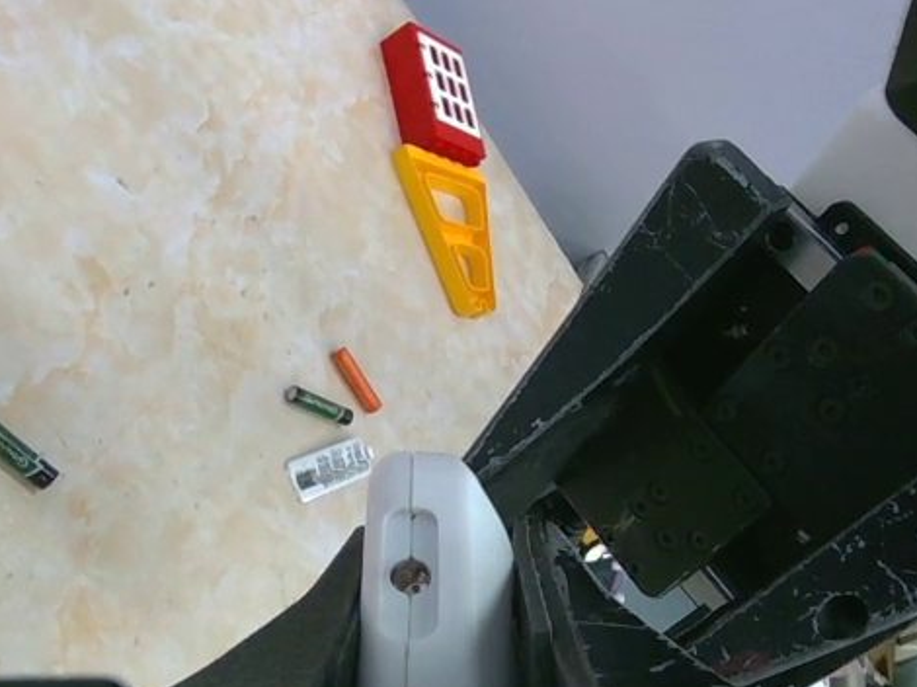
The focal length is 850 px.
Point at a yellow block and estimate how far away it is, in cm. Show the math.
Location: (461, 239)
Endpoints: (433, 155), (489, 311)
Size in pixels = √((489 - 433)² + (311 - 155)²) = 166 px
Real size ≈ 12.4 cm
Depth = focal length · real size / size in pixels = 850 · 12.4 / 166 = 63.5 cm
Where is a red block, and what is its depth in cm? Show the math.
Location: (432, 100)
Endpoints: (414, 25), (447, 157)
Size in pixels = √((447 - 414)² + (157 - 25)²) = 136 px
Real size ≈ 10.0 cm
Depth = focal length · real size / size in pixels = 850 · 10.0 / 136 = 62.5 cm
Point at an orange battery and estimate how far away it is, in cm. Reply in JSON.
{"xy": [352, 373], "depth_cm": 50.9}
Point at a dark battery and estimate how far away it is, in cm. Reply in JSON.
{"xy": [18, 457], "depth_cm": 33.9}
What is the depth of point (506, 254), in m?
0.706
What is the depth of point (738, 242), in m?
0.160
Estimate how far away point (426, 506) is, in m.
0.113
